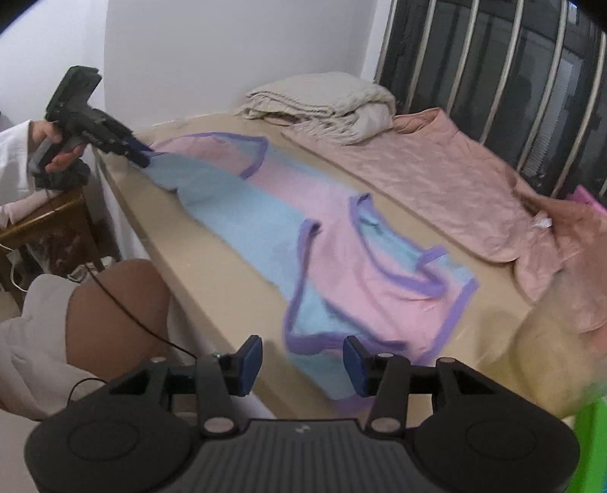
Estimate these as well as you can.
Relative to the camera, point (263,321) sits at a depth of 19.9cm.
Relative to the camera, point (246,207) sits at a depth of 30.3cm.
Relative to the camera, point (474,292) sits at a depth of 26.0cm.
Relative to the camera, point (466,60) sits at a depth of 59.4cm.
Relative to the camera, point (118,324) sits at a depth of 29.0cm.
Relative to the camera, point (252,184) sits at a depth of 34.9cm.
